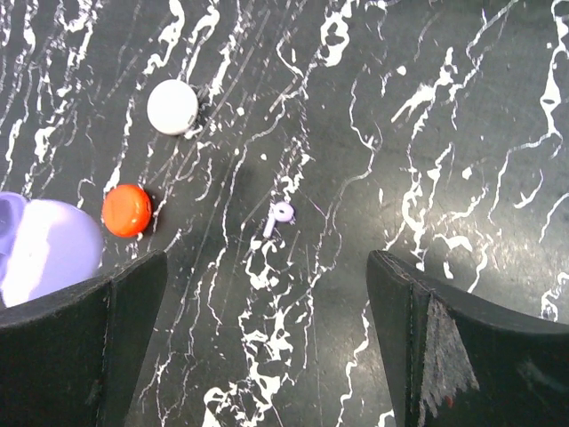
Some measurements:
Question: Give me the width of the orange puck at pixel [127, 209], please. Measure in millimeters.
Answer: roughly 48 millimeters

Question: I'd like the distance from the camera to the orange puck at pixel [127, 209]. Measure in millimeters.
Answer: roughly 319 millimeters

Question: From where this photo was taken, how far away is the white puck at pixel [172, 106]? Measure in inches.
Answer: roughly 12.3 inches

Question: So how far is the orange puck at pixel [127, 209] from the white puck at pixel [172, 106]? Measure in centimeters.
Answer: roughly 10.2 centimeters

